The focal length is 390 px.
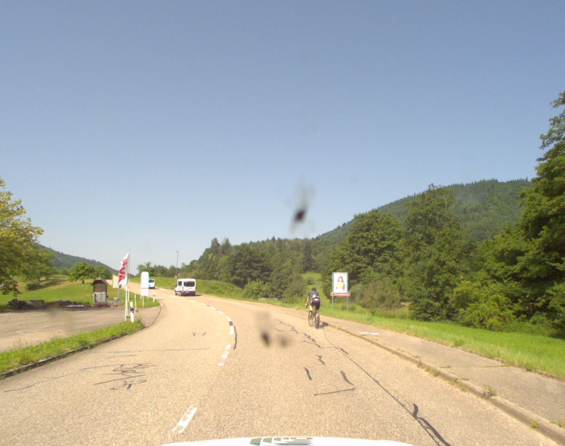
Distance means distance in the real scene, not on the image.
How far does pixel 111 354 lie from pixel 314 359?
5484 millimetres

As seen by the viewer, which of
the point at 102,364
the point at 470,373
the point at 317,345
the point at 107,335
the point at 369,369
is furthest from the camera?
the point at 107,335

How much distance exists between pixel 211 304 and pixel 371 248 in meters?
42.5

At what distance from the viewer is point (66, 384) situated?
6.42 m

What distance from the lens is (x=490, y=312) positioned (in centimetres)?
3522

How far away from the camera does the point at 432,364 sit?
7.06 metres

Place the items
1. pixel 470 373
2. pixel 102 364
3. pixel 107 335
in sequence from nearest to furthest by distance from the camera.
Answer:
1. pixel 470 373
2. pixel 102 364
3. pixel 107 335

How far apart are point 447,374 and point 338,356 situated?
115 inches

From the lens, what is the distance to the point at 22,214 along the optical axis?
28.5m

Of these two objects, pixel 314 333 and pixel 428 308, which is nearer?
pixel 314 333

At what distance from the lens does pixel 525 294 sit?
34.7 meters

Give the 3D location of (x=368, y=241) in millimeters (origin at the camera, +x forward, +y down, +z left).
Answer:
(74360, 3669, -16357)

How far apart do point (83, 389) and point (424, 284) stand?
1845 inches

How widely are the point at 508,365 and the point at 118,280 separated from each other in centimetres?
4308

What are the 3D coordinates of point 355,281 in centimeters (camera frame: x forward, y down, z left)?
(7550, 1153, -1440)

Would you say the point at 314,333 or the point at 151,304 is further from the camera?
the point at 151,304

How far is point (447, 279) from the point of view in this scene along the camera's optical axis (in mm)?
44963

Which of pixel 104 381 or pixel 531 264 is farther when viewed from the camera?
pixel 531 264

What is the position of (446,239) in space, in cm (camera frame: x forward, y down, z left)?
(4777, 219, -1998)

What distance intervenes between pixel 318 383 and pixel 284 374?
1.05 m

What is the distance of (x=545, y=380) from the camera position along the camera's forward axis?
5.72m

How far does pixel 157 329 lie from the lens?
1614 centimetres

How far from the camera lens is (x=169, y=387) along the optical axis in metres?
6.05
